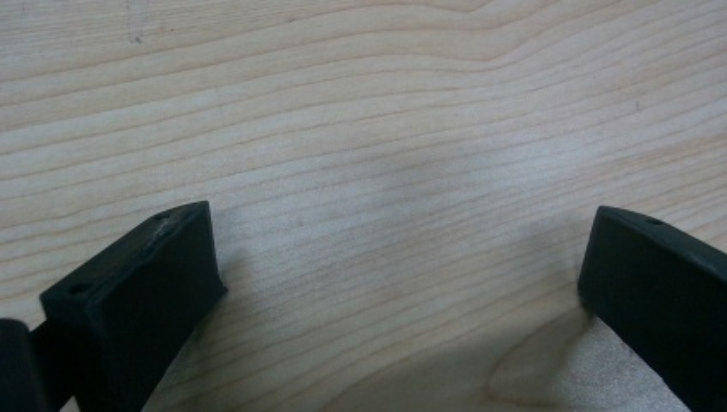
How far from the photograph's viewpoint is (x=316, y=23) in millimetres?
136

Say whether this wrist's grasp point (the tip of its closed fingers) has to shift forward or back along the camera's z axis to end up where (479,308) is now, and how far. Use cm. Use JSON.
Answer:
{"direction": "back", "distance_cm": 2.0}

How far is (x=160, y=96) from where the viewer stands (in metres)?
0.12

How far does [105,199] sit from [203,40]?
66 mm

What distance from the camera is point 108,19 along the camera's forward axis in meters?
0.14

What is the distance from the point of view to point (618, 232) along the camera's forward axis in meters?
0.07

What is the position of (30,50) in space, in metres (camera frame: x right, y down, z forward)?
(-0.118, -0.055, 0.131)

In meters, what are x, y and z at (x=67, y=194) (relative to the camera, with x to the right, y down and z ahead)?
(-0.086, -0.003, 0.107)

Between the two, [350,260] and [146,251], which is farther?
[350,260]

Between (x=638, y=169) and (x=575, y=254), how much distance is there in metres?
0.04

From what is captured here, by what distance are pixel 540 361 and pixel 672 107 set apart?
0.315ft

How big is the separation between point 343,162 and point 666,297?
0.08m

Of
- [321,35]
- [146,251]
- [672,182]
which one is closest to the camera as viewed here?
[146,251]

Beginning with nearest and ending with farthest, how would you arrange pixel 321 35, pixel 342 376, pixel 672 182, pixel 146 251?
pixel 146 251
pixel 342 376
pixel 672 182
pixel 321 35

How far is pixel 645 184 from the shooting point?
10.8 centimetres

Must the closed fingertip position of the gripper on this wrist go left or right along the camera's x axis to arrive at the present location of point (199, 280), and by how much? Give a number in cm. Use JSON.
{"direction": "left", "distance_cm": 4.4}

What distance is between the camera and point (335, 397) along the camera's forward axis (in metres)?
0.09

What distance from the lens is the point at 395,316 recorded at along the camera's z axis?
0.09 metres

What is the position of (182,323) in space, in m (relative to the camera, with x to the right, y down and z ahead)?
(-0.035, 0.023, 0.072)

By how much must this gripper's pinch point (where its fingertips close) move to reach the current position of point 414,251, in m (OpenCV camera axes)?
(0.004, 0.005, -0.013)

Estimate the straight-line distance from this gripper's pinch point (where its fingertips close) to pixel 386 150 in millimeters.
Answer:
25

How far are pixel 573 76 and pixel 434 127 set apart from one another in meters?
0.05

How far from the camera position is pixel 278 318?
93 millimetres

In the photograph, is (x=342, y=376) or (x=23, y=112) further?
(x=23, y=112)

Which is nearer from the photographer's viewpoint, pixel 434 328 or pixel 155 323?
pixel 155 323

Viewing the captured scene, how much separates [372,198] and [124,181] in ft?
0.24

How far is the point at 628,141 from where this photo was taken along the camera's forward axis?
115mm
